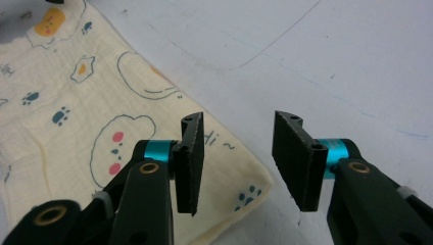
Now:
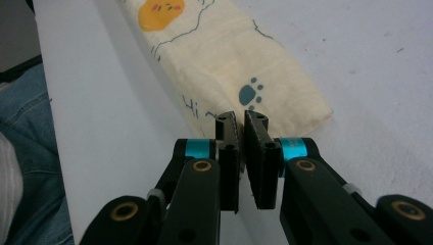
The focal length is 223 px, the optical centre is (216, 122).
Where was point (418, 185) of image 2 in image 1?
out of view
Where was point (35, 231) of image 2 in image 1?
out of view
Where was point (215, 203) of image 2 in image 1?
on the gripper
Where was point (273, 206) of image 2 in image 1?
on the gripper
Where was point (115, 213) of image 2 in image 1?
on the gripper
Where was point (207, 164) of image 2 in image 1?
on the gripper
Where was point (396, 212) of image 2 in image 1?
on the gripper
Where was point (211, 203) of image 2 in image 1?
on the gripper
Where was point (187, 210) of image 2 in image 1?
on the gripper
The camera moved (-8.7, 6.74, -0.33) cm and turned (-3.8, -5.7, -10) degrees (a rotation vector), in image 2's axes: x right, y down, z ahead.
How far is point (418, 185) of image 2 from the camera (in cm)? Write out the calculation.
Match in image 1: out of view, so can't triangulate
Depth ≈ 10.0 cm
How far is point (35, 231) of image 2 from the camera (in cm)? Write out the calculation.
Match in image 1: out of view, so can't triangulate
Depth ≈ 23.9 cm
